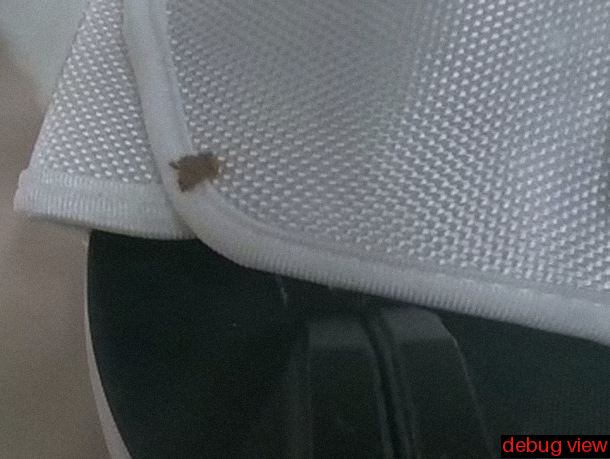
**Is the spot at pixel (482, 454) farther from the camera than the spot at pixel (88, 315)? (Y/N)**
N.

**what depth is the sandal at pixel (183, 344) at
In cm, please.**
9.7

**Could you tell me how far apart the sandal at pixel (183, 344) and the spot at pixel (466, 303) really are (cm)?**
4.0

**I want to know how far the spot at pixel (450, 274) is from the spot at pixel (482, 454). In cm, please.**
3.5

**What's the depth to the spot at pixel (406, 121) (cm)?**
9.8

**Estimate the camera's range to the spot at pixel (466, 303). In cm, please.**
9.0

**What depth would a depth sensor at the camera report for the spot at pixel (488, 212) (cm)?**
9.4

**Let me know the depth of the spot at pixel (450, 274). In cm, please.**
9.1

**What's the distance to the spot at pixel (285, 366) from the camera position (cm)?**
8.1

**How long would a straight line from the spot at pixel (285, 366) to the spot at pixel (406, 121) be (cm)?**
4.0

